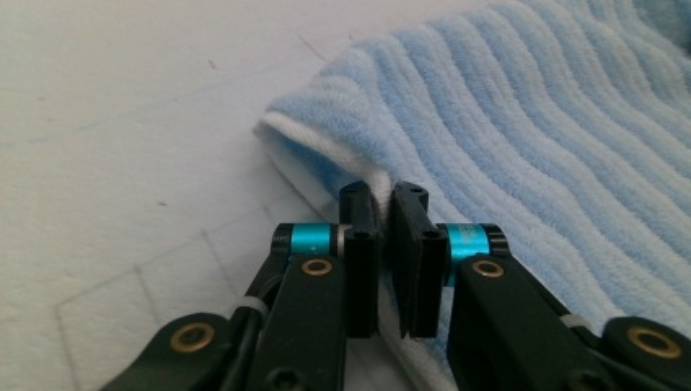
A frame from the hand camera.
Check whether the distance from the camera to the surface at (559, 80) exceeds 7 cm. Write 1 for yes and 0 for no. 1
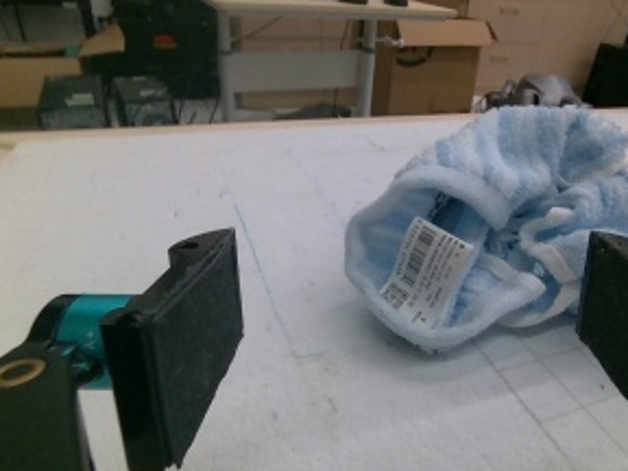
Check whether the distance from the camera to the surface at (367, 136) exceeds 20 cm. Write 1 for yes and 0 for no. 1
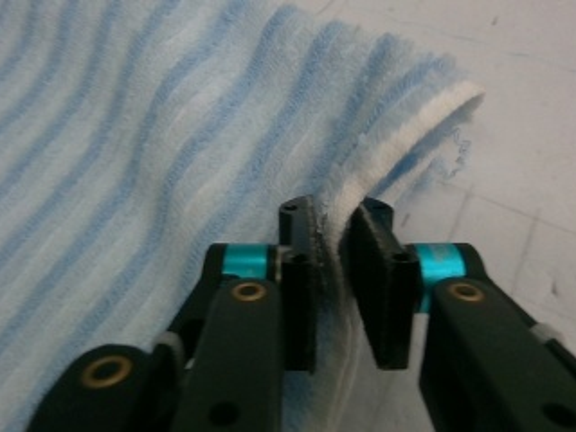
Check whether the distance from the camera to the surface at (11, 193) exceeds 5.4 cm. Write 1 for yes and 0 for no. 1
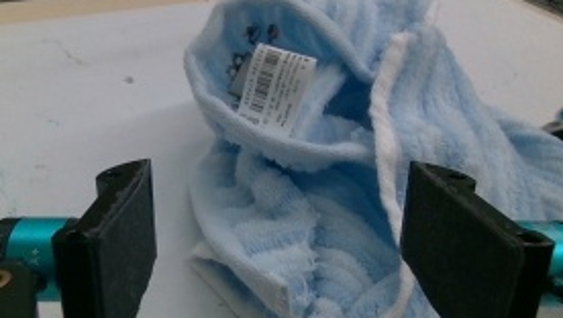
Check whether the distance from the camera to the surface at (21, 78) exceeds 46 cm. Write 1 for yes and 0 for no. 0
